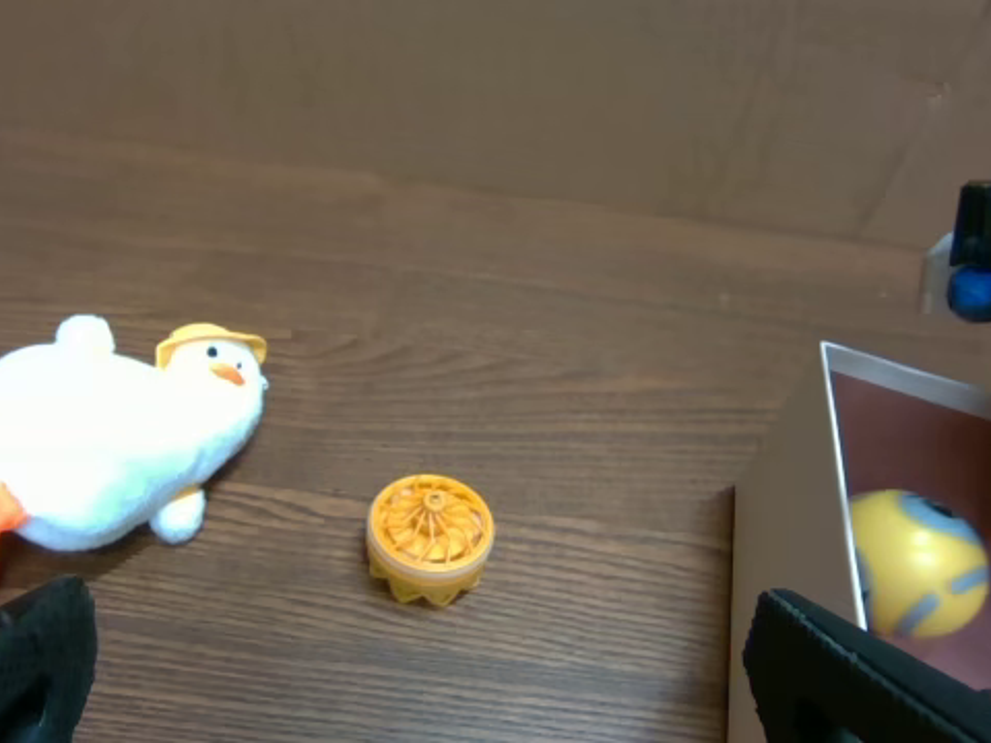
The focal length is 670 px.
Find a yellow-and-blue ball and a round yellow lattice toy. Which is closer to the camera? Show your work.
Yellow-and-blue ball: at (921, 556), depth ≈ 23.6 cm
Round yellow lattice toy: at (430, 517), depth ≈ 27.4 cm
Depths: 23.6 < 27.4
Closer: yellow-and-blue ball
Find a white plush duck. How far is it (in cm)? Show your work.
Location: (85, 440)
Opposite edges: (35, 347), (102, 545)
Apparent size = sqrt((102 - 35)^2 + (545 - 347)^2) = 209 px
Physical size ≈ 7.7 cm
Depth = focal length * physical size / apparent size = 670 * 7.7 / 209 = 24.7 cm
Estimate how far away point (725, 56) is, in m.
0.521
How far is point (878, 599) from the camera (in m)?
0.237
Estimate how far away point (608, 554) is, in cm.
30.0
